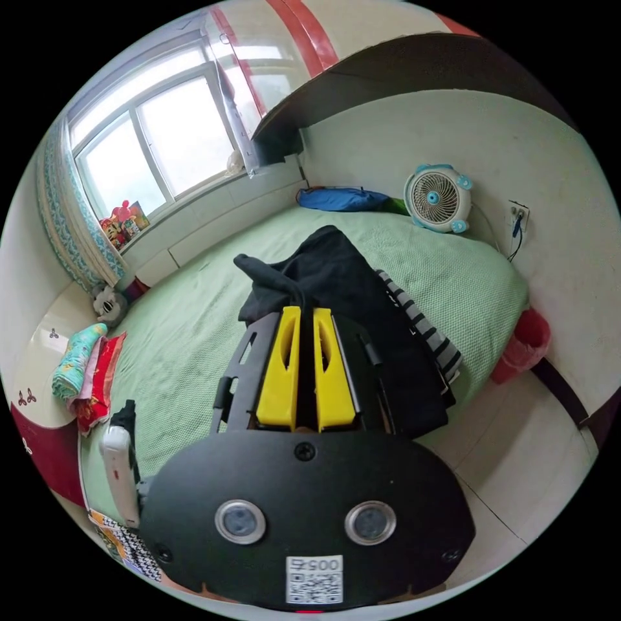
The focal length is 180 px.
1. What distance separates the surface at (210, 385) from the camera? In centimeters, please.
Maybe 44.5 cm.
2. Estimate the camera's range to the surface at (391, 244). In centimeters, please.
It's roughly 63.4 cm from the lens.
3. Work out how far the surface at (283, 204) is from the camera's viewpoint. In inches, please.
Approximately 58.8 in.
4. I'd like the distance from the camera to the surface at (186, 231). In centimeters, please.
Depth: 122.9 cm.
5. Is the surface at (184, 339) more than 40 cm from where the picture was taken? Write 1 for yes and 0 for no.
1
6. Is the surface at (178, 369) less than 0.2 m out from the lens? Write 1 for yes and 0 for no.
0
